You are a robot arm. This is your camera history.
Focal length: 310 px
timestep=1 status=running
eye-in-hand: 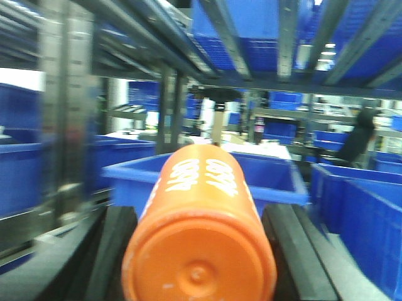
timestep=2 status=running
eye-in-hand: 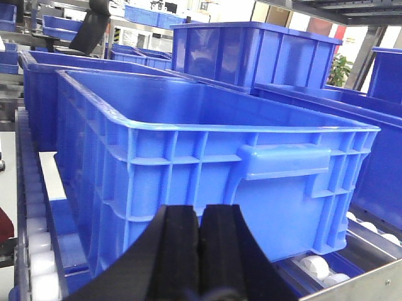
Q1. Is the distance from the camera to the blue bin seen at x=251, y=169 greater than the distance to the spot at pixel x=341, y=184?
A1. no

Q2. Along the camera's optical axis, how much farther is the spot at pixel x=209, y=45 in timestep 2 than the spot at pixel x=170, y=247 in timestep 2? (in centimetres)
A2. My estimate is 83 cm.

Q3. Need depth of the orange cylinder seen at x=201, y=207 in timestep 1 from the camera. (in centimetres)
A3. About 8 cm from the camera.

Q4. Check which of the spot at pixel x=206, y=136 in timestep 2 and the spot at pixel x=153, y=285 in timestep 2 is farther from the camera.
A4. the spot at pixel x=206, y=136 in timestep 2

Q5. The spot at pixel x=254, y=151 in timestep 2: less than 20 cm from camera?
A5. no

